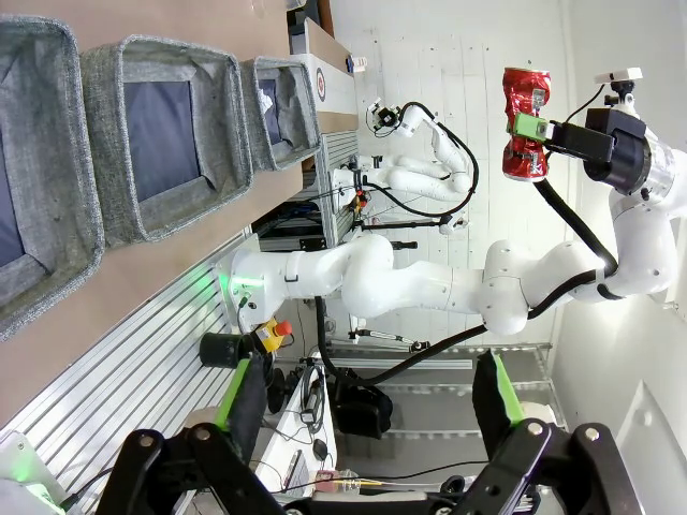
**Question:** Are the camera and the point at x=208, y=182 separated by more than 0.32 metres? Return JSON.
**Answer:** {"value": true}

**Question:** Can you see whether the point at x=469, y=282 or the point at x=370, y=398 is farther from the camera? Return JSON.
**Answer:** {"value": "point at x=370, y=398"}

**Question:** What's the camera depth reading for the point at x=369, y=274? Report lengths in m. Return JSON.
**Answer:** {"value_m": 0.83}

